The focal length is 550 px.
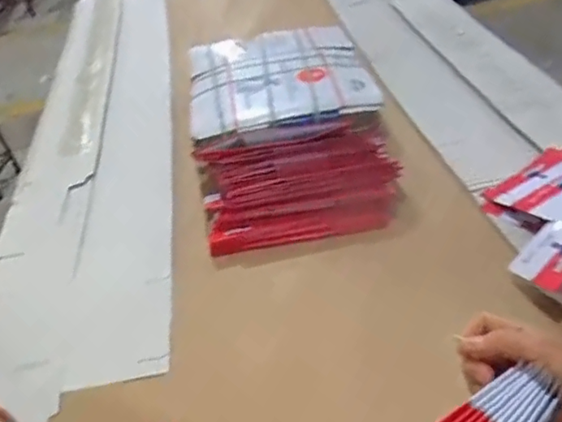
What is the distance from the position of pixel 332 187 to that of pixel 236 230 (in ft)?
0.667

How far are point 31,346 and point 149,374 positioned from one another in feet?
0.694

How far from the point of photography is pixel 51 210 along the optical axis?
3.877 ft

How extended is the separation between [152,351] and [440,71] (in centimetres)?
109.0

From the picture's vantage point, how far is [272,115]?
122.7 centimetres

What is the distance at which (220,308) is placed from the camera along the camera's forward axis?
848 mm

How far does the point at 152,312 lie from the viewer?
0.908 meters

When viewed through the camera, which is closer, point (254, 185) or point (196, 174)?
point (254, 185)

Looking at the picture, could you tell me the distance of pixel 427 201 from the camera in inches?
40.97

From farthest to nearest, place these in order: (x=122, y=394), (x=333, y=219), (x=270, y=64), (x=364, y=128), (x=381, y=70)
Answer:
(x=381, y=70)
(x=270, y=64)
(x=364, y=128)
(x=333, y=219)
(x=122, y=394)

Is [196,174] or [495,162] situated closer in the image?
[196,174]

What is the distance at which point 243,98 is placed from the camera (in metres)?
1.296

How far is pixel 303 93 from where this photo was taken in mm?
1291

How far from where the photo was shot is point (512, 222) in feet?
3.174

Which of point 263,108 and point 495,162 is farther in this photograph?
point 495,162

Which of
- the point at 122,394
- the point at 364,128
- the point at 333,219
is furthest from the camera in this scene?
the point at 364,128

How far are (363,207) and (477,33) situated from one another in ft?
3.064

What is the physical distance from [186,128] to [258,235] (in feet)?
1.200

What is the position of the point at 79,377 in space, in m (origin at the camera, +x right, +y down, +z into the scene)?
(-0.323, 0.267, 0.879)

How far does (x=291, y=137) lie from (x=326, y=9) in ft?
2.966

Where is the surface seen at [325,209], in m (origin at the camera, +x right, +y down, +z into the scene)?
(0.084, -0.002, 1.048)

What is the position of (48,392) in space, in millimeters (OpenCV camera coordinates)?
(-367, 286, 866)

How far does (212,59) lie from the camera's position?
1.464 meters
